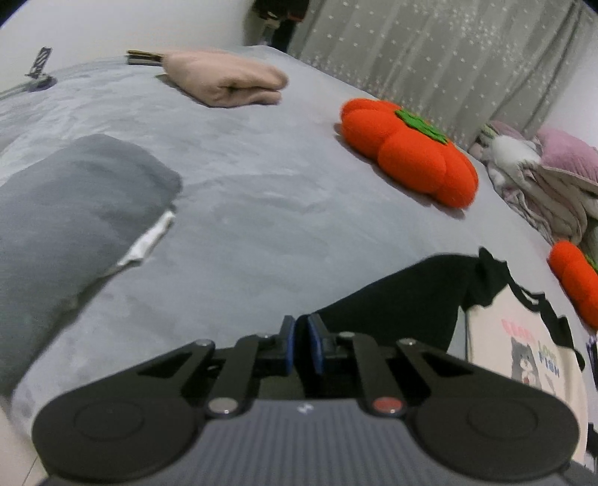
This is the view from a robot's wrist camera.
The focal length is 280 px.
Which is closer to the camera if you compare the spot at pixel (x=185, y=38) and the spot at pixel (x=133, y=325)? The spot at pixel (x=133, y=325).
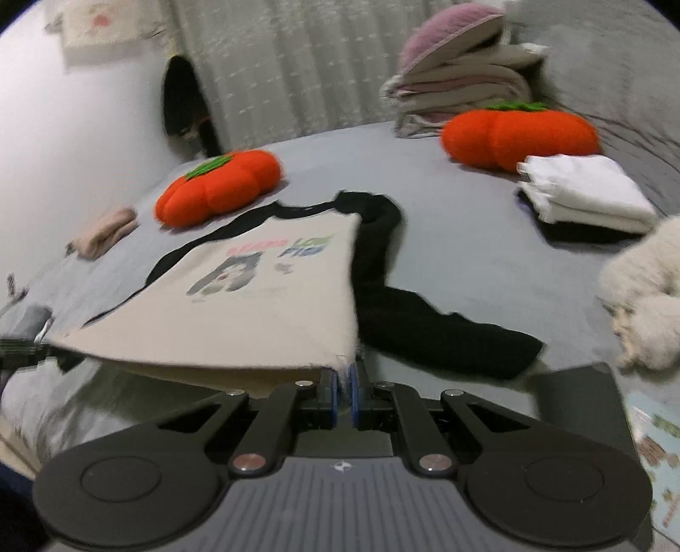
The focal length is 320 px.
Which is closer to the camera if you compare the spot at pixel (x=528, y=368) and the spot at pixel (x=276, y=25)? The spot at pixel (x=528, y=368).
